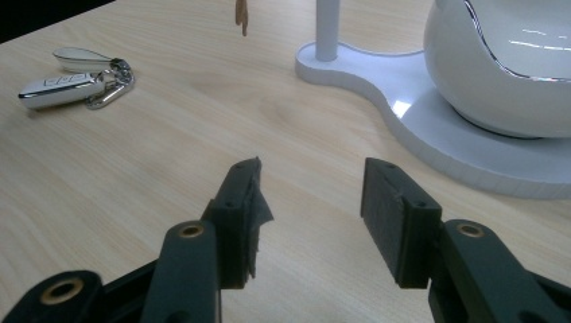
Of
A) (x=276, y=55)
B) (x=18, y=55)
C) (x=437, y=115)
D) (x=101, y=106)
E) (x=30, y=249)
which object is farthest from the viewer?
(x=18, y=55)

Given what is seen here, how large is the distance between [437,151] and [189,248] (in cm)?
17.9

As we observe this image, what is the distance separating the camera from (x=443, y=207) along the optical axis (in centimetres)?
17.7

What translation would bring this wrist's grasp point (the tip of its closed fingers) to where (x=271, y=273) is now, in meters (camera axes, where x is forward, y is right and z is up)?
(0.043, -0.016, -0.053)

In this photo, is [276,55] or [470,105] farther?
[276,55]

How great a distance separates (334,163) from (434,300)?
138 millimetres

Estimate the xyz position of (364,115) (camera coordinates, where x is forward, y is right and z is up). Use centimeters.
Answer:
(23.9, 6.5, 3.8)

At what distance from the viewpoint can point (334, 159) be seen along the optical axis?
20.8cm

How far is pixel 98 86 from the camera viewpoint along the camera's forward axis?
0.26 meters

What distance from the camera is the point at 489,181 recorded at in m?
0.18

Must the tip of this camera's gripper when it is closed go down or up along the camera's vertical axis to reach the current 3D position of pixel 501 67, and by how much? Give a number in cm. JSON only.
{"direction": "up", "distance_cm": 5.4}

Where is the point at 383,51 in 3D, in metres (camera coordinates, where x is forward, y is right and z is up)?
(0.306, 0.103, 0.115)

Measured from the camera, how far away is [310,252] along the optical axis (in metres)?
0.16

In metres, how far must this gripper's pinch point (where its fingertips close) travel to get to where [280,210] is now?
0.07

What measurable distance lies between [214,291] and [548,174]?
21.0 centimetres

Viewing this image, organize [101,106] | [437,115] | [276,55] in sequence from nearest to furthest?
1. [437,115]
2. [101,106]
3. [276,55]

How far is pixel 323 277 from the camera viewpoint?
0.15 m

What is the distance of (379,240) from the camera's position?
8.9cm

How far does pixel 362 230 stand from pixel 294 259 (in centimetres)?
4.3

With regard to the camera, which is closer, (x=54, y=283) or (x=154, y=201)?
(x=54, y=283)

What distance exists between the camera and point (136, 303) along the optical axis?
0.205ft

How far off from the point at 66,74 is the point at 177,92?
0.14m

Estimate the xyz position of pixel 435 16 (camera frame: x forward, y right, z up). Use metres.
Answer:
(0.183, 0.095, 0.091)

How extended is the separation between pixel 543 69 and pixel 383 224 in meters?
0.20

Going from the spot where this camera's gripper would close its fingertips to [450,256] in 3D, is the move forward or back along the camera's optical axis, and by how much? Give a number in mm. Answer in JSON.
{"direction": "back", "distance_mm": 48}

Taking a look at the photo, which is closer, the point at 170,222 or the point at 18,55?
the point at 170,222

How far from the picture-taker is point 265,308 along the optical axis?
144mm
